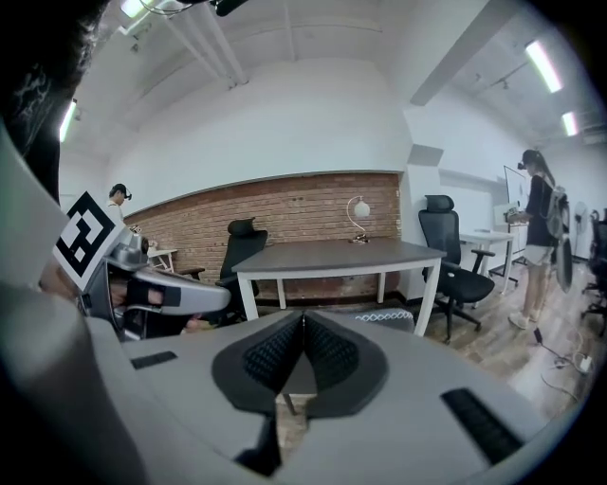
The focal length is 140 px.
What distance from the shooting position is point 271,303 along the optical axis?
5.017ft

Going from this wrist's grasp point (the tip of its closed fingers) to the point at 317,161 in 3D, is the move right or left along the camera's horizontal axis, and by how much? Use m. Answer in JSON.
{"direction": "right", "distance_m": 0.140}

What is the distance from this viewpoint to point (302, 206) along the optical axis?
138.1 cm

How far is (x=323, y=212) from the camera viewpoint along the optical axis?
4.497 ft

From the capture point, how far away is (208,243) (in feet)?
5.002

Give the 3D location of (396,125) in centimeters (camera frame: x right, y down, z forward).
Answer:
(92.1, -111.9, 101.8)

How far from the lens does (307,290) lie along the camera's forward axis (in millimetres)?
1485

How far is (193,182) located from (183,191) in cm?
19.2

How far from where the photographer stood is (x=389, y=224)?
132.6 centimetres

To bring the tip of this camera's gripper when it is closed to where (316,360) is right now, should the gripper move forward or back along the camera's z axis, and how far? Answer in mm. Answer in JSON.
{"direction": "back", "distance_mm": 22}

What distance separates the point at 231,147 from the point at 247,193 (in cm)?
52.1

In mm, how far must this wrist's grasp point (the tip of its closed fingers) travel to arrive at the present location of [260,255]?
890

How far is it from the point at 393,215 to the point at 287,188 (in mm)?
1105

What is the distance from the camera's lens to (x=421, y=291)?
1.172 meters

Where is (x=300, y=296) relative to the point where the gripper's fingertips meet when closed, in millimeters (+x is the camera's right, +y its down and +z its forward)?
(-19, 562, 1395)

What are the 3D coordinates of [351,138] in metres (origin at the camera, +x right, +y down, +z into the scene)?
(0.457, -0.948, 1.136)

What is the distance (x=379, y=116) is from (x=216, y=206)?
1.992 meters

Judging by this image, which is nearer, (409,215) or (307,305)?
(409,215)

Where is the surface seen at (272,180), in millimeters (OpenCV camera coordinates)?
(-302, -603, 1369)

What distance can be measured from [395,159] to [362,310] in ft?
4.990

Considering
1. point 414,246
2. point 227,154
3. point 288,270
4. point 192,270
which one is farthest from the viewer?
point 227,154

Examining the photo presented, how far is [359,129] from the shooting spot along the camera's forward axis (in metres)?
1.113

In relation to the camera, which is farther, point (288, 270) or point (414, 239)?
point (414, 239)

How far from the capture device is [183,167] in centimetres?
129.6

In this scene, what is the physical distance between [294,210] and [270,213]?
0.244 meters

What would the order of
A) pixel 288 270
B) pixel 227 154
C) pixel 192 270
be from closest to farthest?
1. pixel 288 270
2. pixel 192 270
3. pixel 227 154

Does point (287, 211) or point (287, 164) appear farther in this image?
point (287, 211)
